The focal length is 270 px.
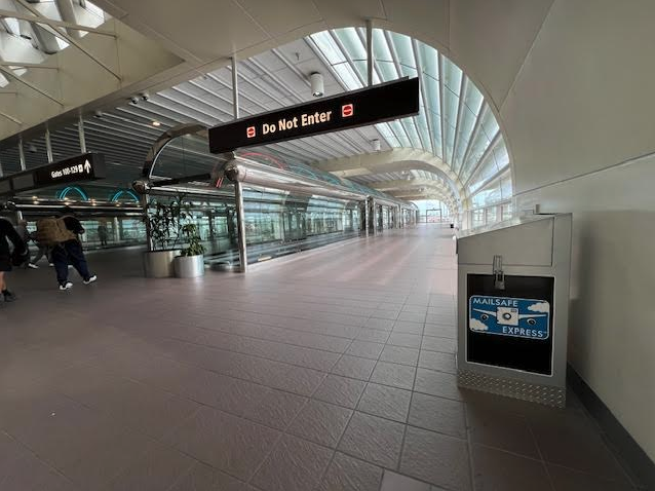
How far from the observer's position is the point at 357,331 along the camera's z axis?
9.84 ft

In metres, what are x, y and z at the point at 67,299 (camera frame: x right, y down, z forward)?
(-4.63, 0.96, 4.79)

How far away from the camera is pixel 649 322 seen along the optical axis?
47.7 inches

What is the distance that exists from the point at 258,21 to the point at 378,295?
399 centimetres

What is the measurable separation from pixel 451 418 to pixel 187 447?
1.54 metres

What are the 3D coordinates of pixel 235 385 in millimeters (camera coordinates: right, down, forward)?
(-697, 1063, 2045)

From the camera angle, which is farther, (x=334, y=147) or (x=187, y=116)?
(x=334, y=147)

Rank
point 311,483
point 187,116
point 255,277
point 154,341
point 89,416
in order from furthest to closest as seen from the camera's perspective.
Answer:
point 187,116
point 255,277
point 154,341
point 89,416
point 311,483

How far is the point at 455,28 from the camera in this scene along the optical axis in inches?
103

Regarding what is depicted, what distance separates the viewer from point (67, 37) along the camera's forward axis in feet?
13.0

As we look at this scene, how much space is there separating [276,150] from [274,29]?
7964 millimetres

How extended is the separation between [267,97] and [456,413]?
23.2 feet

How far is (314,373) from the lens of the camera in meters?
2.18

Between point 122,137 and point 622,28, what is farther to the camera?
point 122,137

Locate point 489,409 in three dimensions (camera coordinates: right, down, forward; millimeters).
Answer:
(1029, 1043, 1716)

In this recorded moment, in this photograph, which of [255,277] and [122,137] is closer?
[255,277]

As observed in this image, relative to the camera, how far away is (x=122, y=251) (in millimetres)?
16109

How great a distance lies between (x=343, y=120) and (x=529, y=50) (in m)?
1.75

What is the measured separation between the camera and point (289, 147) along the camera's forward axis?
35.3 ft

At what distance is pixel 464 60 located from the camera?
2.87 meters

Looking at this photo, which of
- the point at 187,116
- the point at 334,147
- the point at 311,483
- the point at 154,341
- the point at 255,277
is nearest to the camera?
the point at 311,483

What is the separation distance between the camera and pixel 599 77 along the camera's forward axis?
1495 millimetres

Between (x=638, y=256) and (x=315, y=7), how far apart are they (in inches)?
137
